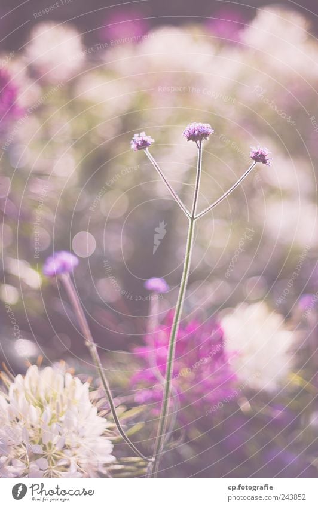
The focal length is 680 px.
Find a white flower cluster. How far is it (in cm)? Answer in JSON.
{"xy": [258, 346], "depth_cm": 90.7}
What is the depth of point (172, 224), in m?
0.941
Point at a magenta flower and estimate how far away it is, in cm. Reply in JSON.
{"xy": [187, 368], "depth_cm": 90.2}
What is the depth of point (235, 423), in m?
0.915
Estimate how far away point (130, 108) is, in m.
0.940
